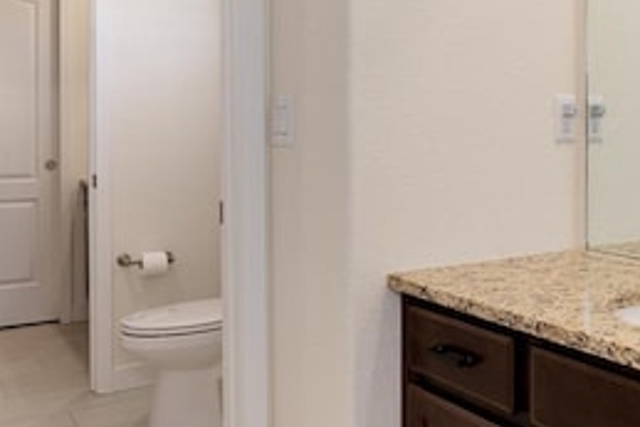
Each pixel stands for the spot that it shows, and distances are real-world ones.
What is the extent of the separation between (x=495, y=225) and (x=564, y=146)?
0.31 metres

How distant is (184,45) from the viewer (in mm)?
3914

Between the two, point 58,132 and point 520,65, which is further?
point 58,132

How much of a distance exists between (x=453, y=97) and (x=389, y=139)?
0.21 meters

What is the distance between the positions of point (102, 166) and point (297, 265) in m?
1.99

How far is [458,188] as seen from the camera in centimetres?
186

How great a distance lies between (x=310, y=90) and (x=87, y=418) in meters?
2.16

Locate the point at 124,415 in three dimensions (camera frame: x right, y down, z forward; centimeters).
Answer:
(-79, 82, 349)

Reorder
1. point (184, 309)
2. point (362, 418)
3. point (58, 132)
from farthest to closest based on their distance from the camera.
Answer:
point (58, 132)
point (184, 309)
point (362, 418)

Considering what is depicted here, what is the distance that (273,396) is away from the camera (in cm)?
216

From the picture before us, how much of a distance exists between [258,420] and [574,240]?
957 mm

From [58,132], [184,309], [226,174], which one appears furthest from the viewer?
[58,132]

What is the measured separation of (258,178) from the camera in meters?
2.08

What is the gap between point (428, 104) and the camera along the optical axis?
70.9 inches

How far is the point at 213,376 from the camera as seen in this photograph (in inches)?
130

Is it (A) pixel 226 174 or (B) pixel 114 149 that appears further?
(B) pixel 114 149

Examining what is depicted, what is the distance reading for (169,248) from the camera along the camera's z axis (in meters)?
3.94

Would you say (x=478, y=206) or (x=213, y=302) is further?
(x=213, y=302)

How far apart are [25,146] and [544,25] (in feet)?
12.6

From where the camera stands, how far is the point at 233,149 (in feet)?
6.83

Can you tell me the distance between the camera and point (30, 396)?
12.4 ft

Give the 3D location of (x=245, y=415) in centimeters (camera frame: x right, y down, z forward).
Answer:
(-18, 52, 216)

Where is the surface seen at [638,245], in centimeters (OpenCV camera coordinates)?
(81, 8, 192)
